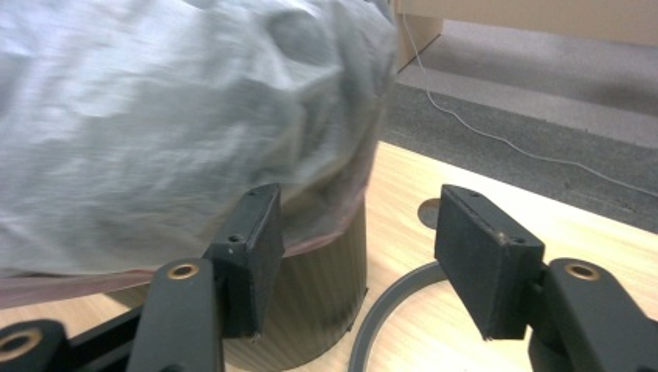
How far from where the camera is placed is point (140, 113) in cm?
11.1

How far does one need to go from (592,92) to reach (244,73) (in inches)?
74.15

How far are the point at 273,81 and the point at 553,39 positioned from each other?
228.0cm

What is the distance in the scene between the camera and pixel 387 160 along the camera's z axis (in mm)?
482

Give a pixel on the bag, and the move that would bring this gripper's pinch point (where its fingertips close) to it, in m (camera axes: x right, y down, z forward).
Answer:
[155, 115], offset (-0.067, -0.031, 0.001)

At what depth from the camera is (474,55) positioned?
1.85m

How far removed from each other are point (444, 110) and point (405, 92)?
23.6 cm

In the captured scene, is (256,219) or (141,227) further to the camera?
(141,227)

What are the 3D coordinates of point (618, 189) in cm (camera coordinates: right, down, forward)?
(98.1, 1.2, 113.4)

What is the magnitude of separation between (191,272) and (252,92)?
0.239 ft

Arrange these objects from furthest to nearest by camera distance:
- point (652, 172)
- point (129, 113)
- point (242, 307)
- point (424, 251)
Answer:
point (652, 172), point (424, 251), point (129, 113), point (242, 307)

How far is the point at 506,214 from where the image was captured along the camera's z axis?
8.2 centimetres

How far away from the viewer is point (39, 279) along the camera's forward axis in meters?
0.13

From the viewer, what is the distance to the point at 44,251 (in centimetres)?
12.1

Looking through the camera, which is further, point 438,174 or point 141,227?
point 438,174

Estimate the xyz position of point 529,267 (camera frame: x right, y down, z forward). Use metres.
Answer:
(0.042, 0.017, 0.070)

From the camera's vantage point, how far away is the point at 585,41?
1.80m

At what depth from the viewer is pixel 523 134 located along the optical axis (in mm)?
1378
